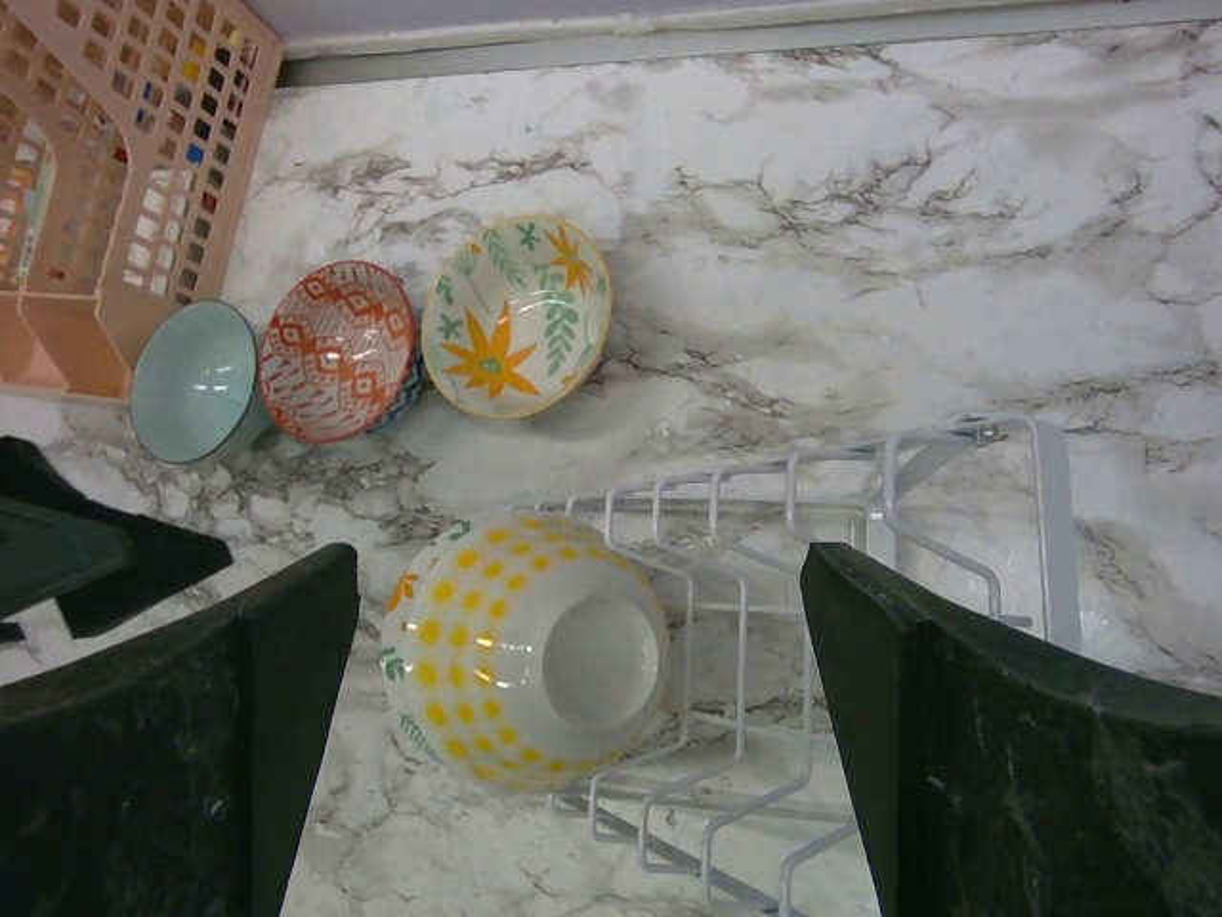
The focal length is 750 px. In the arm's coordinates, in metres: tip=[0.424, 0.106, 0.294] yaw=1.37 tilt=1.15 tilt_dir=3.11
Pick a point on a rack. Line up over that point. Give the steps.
Rack: pixel (739, 568)
Spot straight below the gripper: (775, 610)
Gap right in the picture: about -0.018 m
Gap up in the picture: about 0.023 m
Picture right, in the arm's axes = (cos(yaw), sin(yaw)) = (cos(1.37), sin(1.37)) = (0.199, 0.980)
Picture up, in the arm's axes = (-sin(yaw), cos(yaw)) = (-0.980, 0.199)
Move = gap right * picture right + gap up * picture up = -0.018 * (0.199, 0.980) + 0.023 * (-0.980, 0.199) = (-0.026, -0.013) m
Goal = tip + move = (0.424, 0.106) + (-0.026, -0.013) = (0.398, 0.093) m
Length of the move = sqrt((-0.026)^2 + (-0.013)^2) = 0.029 m
Lined up to begin with (within 0.02 m)? 0.029 >= 0.02, so no
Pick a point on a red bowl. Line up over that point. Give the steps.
Red bowl: pixel (337, 352)
Spot straight below the gripper: (775, 610)
Gap right in the picture: about -0.283 m
Gap up in the picture: about 0.177 m
Picture right, in the arm's axes = (cos(yaw), sin(yaw)) = (cos(1.37), sin(1.37)) = (0.199, 0.980)
Picture up, in the arm's axes = (-sin(yaw), cos(yaw)) = (-0.980, 0.199)
Move = gap right * picture right + gap up * picture up = -0.283 * (0.199, 0.980) + 0.177 * (-0.980, 0.199) = (-0.230, -0.242) m
Goal = tip + move = (0.424, 0.106) + (-0.230, -0.242) = (0.194, -0.136) m
Length of the move = sqrt((-0.230)^2 + (-0.242)^2) = 0.334 m
Lined up to begin with (within 0.02 m)? 0.334 >= 0.02, so no
